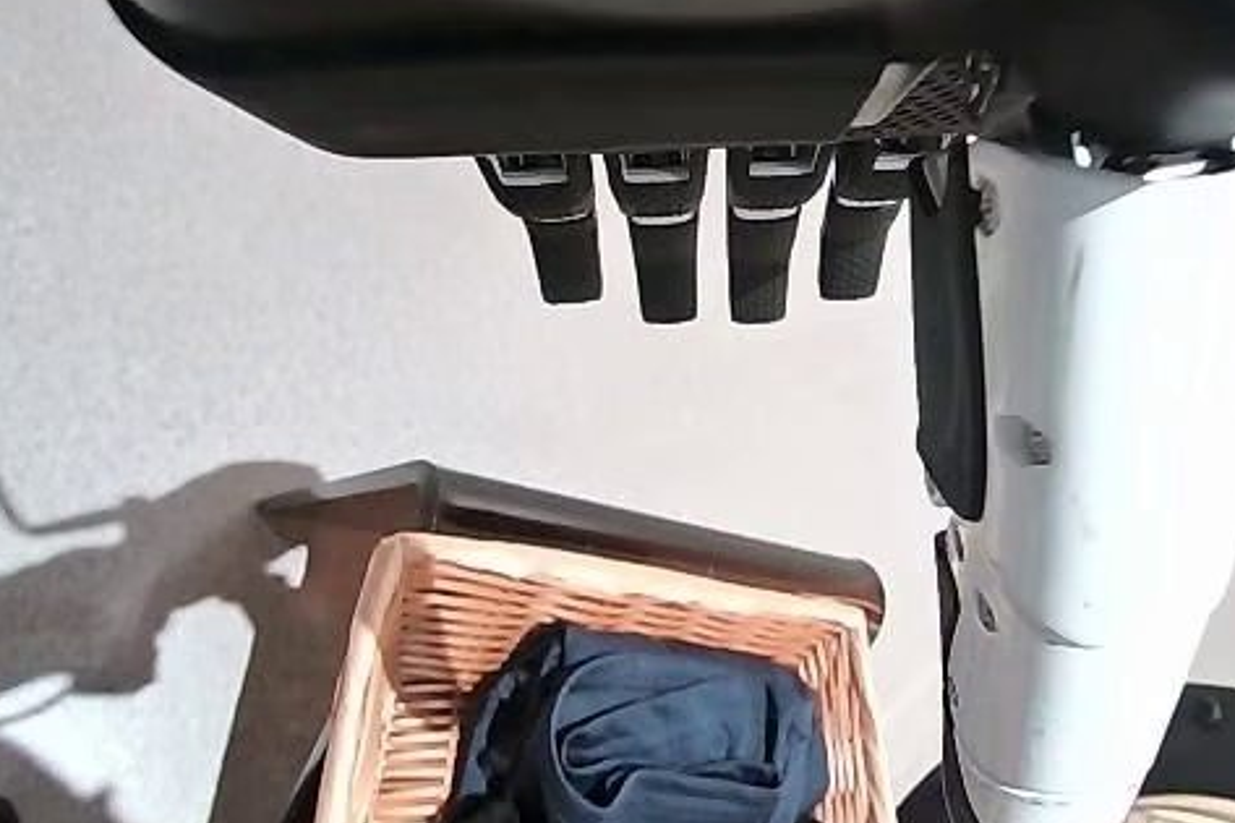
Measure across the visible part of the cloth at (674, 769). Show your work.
Physical size ≈ 13.2 cm
Endpoints: (471, 735), (821, 795)
Size in pixels = √((821 − 471)² + (795 − 735)²) = 355 px
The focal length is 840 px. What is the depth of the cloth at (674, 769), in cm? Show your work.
Depth = focal length × physical size / size in pixels = 840 × 13.2 / 355 = 31.2 cm
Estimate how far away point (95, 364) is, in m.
0.521
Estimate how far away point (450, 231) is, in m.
0.716
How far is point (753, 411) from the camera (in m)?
0.879
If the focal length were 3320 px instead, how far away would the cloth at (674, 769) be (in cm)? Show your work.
Depth = focal length × physical size / size in pixels = 3320 × 13.2 / 355 = 123.4 cm
